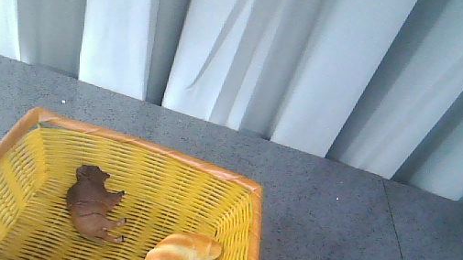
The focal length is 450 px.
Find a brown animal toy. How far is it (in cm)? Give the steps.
Position in the image: (89, 201)
Opposite edges: (93, 166), (98, 242)
Size in pixels = √((98 − 93)² + (242 − 166)²) = 76 px
True size ≈ 8.7 cm
Depth = focal length × true size ÷ size in pixels = 450 × 8.7 ÷ 76 = 51.5 cm
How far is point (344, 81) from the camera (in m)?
0.640
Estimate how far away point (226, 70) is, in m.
0.643
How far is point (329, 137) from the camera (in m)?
0.715
